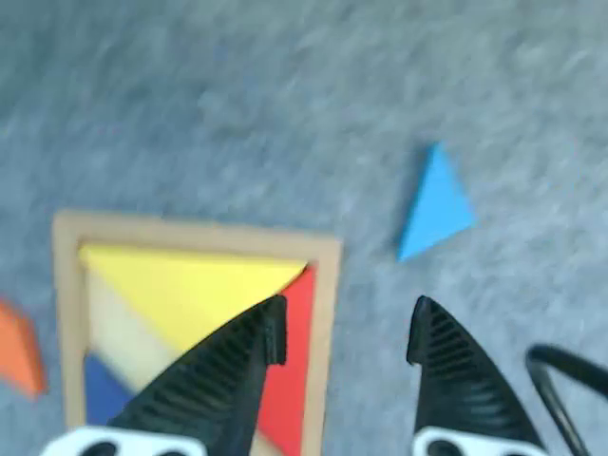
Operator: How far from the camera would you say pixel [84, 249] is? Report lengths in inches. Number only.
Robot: 7.2
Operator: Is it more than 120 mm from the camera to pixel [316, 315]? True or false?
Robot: true
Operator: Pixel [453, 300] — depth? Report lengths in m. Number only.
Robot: 0.184
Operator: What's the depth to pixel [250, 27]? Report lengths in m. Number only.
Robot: 0.165
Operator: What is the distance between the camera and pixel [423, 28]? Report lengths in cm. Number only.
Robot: 16.1
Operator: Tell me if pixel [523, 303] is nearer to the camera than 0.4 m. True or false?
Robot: true
